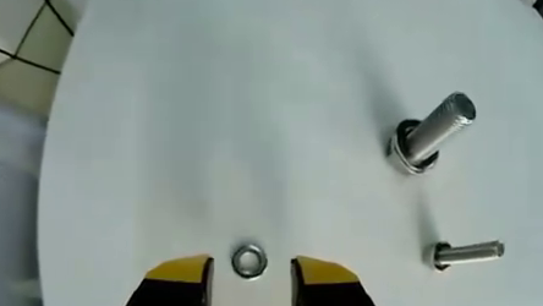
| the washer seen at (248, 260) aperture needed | 0.8 inches. |
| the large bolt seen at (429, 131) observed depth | 4.4 inches. |
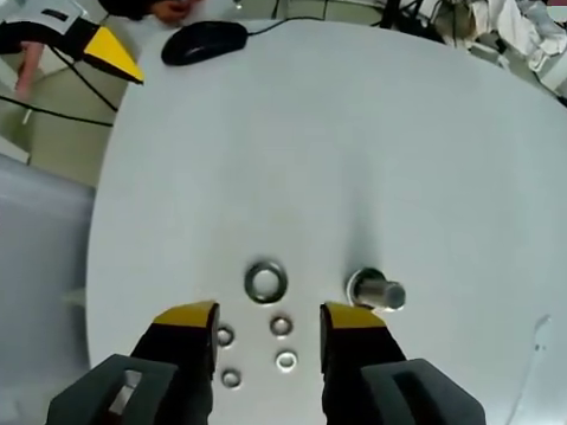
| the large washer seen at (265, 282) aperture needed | 1.4 inches. |
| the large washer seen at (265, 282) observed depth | 7.7 inches. |
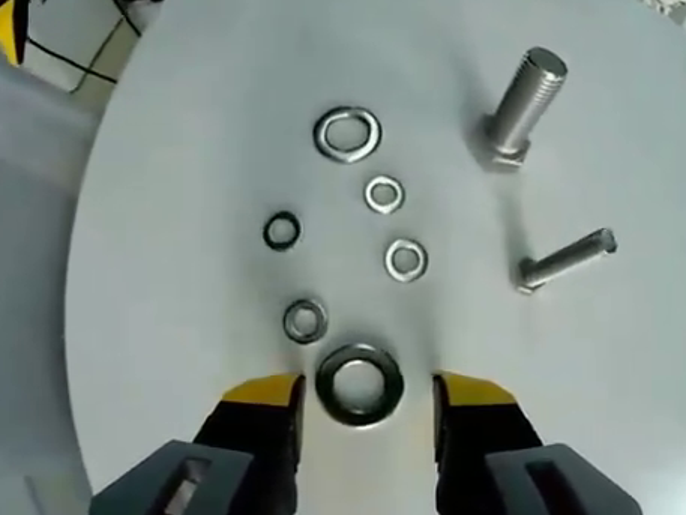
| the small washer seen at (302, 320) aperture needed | 0.8 inches. |
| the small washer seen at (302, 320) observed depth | 5.3 inches. |
